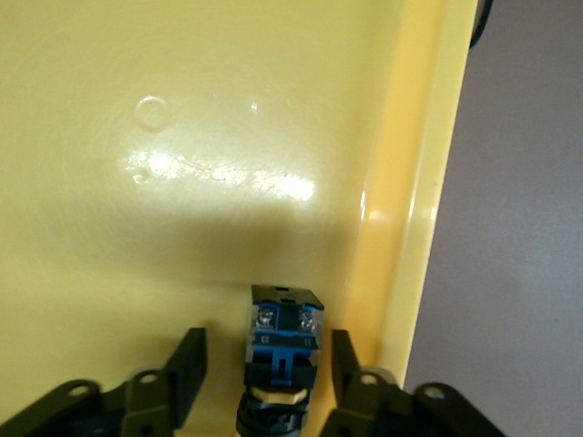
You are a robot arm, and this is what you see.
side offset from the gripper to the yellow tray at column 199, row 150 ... Left by 0.034 metres
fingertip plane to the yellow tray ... 0.014 metres
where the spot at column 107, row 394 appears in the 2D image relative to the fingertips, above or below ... Below
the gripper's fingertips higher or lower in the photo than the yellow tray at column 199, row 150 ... Lower
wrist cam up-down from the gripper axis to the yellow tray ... Up by 0.092 metres
